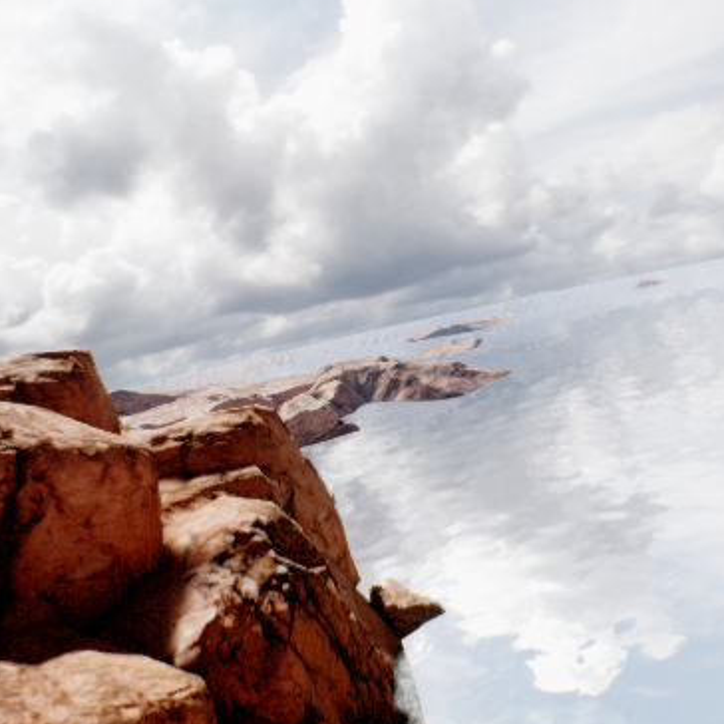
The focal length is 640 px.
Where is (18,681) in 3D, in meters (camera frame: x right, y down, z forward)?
(-12.77, 11.88, 23.21)

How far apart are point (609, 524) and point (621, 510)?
146 inches

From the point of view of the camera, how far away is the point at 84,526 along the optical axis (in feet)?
109

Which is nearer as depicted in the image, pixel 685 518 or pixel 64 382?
pixel 64 382

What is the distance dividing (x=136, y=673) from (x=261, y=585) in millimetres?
9638

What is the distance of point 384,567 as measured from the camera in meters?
65.5

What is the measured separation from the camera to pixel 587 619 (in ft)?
161

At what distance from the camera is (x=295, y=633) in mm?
33673

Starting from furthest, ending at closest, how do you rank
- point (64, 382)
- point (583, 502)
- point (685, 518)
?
point (583, 502) → point (685, 518) → point (64, 382)

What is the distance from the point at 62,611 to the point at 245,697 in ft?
34.2

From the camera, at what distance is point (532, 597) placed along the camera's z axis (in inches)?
2124

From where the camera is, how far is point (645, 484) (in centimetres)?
7330

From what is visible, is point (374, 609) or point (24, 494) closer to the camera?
point (24, 494)

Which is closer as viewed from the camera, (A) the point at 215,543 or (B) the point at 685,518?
(A) the point at 215,543

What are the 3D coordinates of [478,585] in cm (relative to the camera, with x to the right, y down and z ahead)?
(1023, 2016, 5788)

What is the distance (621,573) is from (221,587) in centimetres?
3687

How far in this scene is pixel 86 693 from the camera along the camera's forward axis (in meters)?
23.6

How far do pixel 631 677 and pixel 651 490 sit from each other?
3335 cm

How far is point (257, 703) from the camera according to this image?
29976 millimetres

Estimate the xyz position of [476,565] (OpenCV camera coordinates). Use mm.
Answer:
(10742, 19644, 61842)

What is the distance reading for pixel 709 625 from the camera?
45.4m

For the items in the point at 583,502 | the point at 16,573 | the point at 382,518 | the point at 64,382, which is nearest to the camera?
the point at 16,573

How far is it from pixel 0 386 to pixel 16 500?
33.4ft
